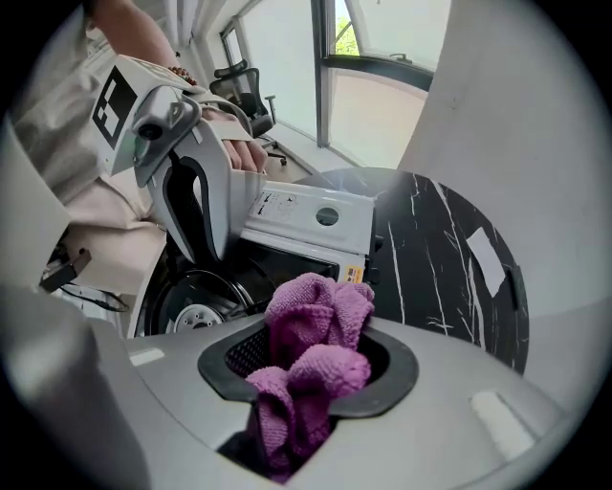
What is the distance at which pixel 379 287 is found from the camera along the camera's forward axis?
18.9 centimetres

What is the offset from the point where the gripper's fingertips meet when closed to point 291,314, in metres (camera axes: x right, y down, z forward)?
(-0.002, -0.012, -0.031)

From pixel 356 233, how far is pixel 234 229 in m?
0.108

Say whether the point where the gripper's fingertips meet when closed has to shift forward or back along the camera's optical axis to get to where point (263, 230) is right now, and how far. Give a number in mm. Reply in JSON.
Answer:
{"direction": "forward", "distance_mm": 38}

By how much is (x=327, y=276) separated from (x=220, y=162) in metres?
0.120

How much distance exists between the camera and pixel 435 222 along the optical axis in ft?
0.738

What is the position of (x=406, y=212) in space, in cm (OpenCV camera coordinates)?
(18.5, -5.2, 23.8)

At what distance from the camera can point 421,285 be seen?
0.598 feet

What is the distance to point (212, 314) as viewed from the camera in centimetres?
11.1

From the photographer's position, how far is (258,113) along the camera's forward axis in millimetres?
1117

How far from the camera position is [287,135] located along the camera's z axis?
1522 mm

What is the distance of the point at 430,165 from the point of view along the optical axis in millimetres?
434

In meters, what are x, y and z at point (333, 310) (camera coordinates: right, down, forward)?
(0.014, 0.040, 0.077)

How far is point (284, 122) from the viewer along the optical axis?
5.343 feet

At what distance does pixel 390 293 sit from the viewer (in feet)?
0.602

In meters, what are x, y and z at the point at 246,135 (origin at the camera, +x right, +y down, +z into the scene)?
(-0.061, -0.104, 0.118)

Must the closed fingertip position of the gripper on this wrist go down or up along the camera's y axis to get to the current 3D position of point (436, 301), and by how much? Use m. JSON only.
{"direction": "down", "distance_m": 0.041}

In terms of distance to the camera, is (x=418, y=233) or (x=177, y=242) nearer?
(x=177, y=242)

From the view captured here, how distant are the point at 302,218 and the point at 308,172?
1336 millimetres

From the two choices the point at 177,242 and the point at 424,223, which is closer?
the point at 177,242

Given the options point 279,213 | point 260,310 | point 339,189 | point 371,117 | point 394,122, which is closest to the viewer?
point 260,310

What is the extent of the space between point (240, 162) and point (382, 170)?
30.6cm

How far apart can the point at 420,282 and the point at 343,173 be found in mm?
253

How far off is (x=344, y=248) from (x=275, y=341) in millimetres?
93

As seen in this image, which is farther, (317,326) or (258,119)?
(258,119)

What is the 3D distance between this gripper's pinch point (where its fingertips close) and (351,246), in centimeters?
7.1

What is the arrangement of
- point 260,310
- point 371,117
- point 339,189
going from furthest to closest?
point 371,117 > point 339,189 > point 260,310
